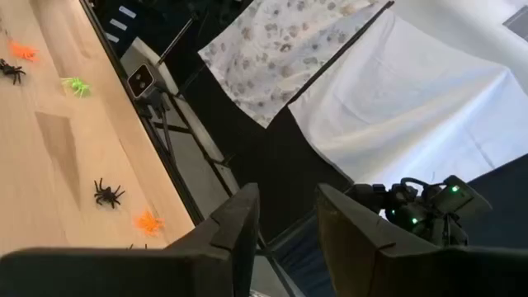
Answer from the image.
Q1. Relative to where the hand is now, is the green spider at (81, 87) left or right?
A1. left

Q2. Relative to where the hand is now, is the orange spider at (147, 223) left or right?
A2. left

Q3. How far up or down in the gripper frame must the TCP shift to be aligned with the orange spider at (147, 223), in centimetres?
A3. 11.1 cm down

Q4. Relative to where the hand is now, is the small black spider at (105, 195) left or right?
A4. left

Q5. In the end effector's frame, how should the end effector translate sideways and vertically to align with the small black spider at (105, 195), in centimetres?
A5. 17.0 cm to the left / 7.6 cm down

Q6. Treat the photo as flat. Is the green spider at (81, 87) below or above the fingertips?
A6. above

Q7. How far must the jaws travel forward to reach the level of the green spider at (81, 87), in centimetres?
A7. about 24.8 cm

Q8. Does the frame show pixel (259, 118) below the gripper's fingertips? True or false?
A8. false

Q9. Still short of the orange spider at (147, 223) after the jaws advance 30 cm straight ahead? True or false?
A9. false

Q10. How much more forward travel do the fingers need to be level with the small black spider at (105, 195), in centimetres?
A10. about 13.5 cm

